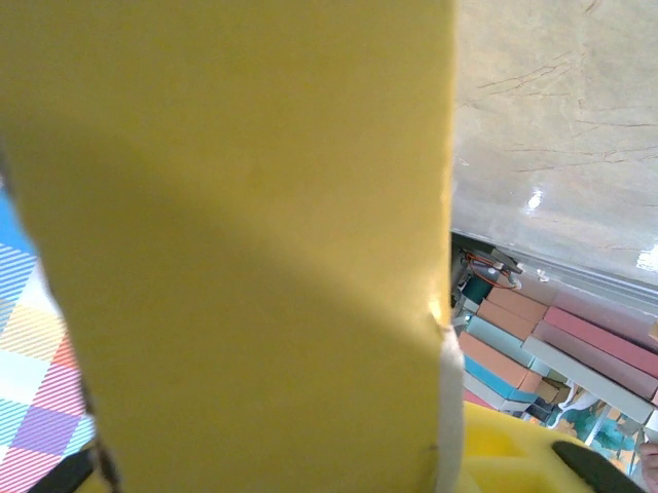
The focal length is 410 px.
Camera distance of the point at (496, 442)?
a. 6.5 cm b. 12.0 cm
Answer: a
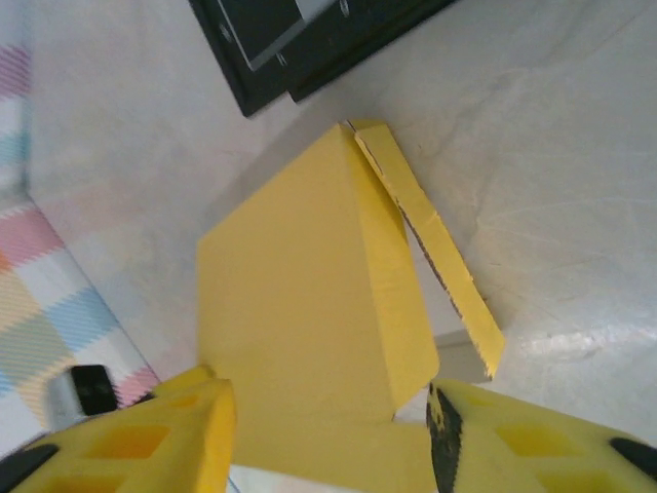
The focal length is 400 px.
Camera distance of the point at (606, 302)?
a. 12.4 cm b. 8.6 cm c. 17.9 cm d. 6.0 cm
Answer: c
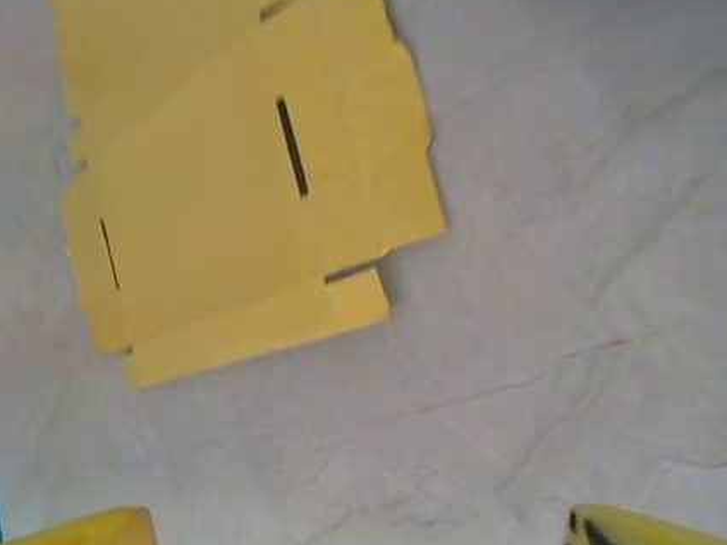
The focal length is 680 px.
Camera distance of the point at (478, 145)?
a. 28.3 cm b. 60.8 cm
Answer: a
